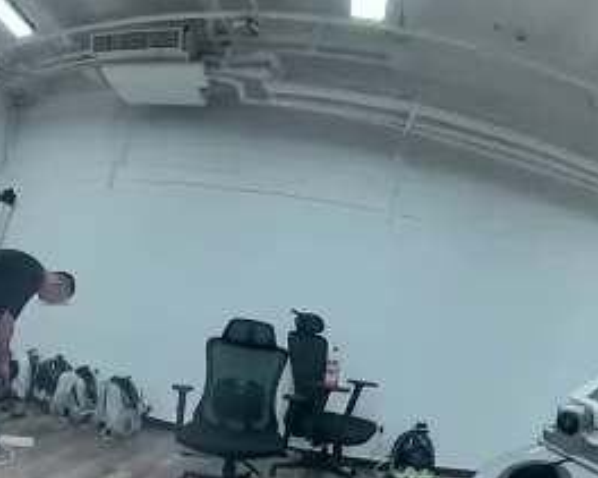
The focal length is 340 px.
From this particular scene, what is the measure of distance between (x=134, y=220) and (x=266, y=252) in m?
1.396

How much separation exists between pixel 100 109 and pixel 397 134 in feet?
11.111

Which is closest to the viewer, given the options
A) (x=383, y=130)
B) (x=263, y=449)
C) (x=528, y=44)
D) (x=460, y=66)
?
(x=263, y=449)

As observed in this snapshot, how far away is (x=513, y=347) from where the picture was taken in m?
2.485

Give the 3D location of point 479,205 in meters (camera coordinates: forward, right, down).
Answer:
(3.012, 1.660, -0.386)

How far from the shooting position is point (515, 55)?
8.163ft

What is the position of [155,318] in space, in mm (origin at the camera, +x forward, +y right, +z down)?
(2967, -1302, 656)

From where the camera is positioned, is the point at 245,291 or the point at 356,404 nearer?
the point at 356,404

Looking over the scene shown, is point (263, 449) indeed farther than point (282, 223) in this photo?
No

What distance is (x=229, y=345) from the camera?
228.2cm

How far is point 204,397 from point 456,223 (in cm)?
254.1

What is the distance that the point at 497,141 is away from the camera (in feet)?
9.338

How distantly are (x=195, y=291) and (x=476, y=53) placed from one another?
3089 millimetres

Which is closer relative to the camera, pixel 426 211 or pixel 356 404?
pixel 356 404

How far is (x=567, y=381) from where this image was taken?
2.288 meters

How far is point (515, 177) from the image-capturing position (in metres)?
3.072

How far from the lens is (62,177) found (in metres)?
3.742

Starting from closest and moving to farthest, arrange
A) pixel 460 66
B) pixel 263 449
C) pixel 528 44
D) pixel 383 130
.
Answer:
pixel 263 449
pixel 528 44
pixel 460 66
pixel 383 130

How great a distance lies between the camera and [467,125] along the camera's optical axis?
9.450 ft

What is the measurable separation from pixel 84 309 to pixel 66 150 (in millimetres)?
1992

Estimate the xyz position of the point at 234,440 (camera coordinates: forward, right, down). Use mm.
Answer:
(1678, -395, 1088)

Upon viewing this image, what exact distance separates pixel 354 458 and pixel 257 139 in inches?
121.59

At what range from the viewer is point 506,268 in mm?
2760
